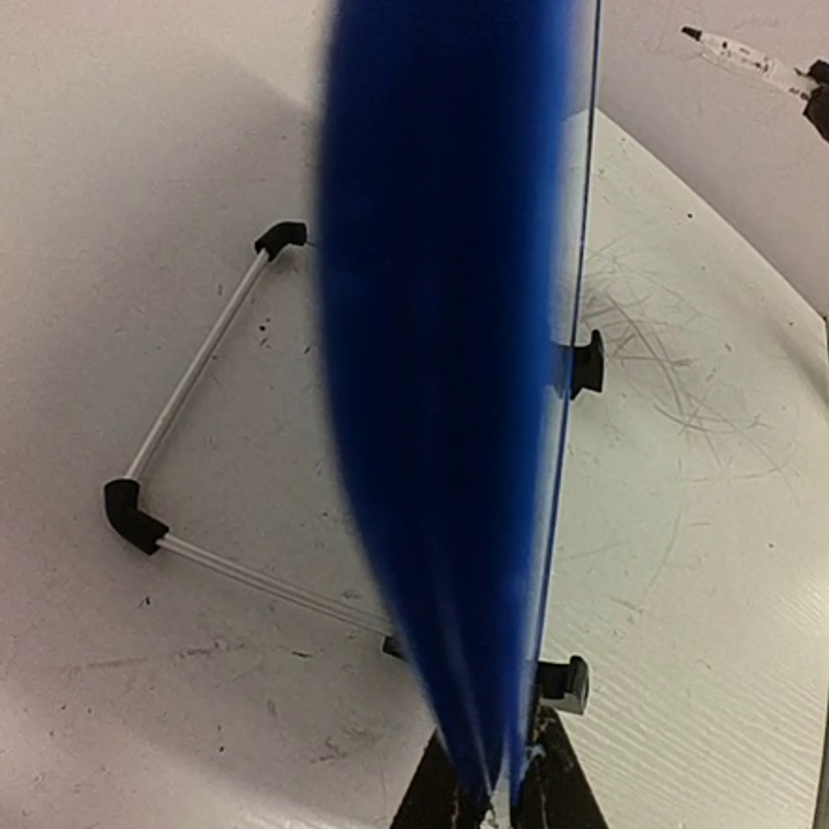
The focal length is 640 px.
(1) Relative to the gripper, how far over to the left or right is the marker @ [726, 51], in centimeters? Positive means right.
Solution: +7.9
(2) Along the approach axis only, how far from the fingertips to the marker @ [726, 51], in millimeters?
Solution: 168
